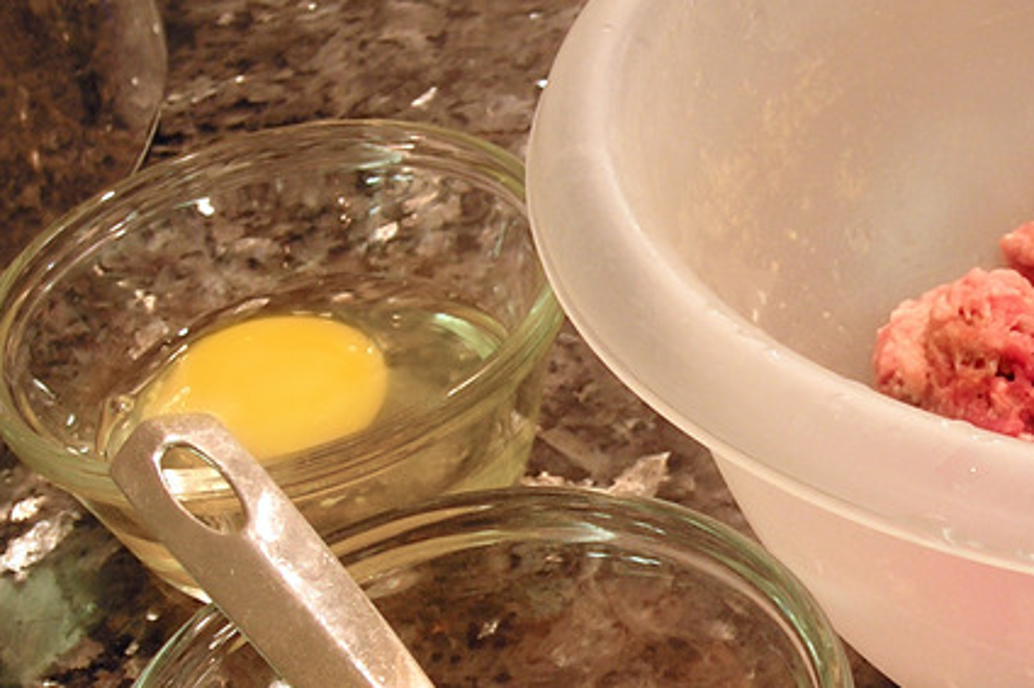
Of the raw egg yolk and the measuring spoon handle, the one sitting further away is the raw egg yolk.
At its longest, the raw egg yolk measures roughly 4.2cm.
